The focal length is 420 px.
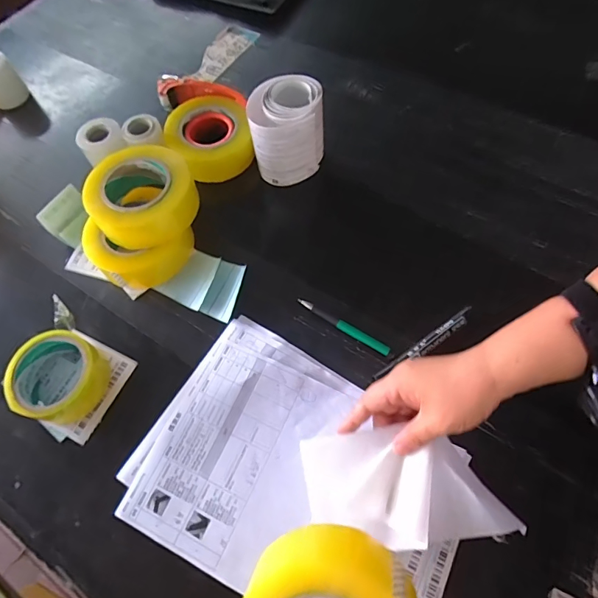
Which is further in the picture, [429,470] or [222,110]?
[222,110]

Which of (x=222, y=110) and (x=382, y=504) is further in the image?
(x=222, y=110)

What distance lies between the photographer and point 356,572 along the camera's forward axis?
28.7cm

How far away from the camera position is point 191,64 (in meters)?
0.772

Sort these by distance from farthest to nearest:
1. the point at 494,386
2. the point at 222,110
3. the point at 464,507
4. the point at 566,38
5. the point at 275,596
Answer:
1. the point at 566,38
2. the point at 222,110
3. the point at 464,507
4. the point at 494,386
5. the point at 275,596

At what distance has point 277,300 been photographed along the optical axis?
518 millimetres

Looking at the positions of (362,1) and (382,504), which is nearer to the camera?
(382,504)

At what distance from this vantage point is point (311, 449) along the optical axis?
40.4 centimetres

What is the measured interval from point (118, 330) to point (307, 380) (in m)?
0.245

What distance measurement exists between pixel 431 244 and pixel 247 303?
0.256 metres

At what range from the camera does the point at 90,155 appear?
23.07 inches

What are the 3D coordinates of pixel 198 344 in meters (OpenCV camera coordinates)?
(-0.121, 0.055, 0.507)

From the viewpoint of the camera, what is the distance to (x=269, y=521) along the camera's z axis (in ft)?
1.350

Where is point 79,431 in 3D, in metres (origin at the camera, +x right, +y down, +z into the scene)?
(-0.244, 0.148, 0.468)

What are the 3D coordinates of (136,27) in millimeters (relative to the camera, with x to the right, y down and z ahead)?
(-324, -542, 840)

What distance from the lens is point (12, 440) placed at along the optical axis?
18.32 inches

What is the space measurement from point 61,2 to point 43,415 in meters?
0.916

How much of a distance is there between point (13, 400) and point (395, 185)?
0.536m

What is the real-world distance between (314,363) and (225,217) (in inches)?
9.71

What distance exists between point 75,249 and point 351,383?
16.40 inches

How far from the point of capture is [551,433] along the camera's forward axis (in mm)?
432

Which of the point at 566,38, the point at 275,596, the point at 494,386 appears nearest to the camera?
the point at 275,596

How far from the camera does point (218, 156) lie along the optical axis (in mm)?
602
